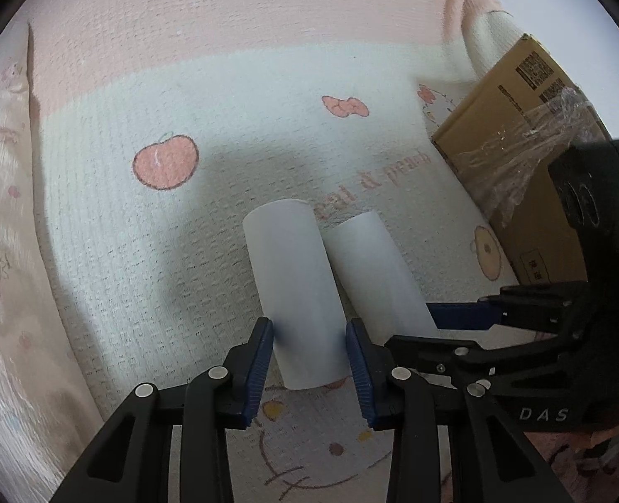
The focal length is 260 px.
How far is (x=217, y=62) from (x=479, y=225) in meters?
0.365

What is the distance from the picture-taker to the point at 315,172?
209mm

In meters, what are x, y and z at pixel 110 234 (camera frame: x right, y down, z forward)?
(-0.144, -0.013, 0.144)

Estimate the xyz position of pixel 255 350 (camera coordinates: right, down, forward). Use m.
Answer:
(-0.020, 0.037, 0.089)

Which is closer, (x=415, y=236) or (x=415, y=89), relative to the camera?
(x=415, y=236)

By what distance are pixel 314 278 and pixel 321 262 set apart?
0.035 feet

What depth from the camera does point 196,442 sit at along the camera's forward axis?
0.045 metres

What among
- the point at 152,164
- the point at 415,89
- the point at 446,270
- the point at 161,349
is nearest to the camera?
the point at 161,349

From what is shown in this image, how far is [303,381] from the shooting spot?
108 mm

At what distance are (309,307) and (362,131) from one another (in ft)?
0.680

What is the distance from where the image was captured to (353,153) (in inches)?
9.01

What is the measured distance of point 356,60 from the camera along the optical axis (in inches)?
11.57

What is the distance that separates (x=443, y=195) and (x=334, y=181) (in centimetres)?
13.1

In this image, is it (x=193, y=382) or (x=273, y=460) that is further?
(x=273, y=460)

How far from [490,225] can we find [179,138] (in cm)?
34.8

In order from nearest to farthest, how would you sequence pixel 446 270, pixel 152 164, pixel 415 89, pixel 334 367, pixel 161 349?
pixel 334 367 → pixel 161 349 → pixel 152 164 → pixel 446 270 → pixel 415 89

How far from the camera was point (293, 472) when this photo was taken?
4.94 inches

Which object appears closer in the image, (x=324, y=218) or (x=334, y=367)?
(x=334, y=367)

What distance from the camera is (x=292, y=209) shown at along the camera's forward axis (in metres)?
0.136

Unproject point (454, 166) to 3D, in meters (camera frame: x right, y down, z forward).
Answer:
(0.177, -0.106, 0.266)

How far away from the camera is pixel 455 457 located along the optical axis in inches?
1.89

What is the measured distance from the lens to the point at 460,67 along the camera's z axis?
0.373m

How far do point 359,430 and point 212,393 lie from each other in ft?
0.448
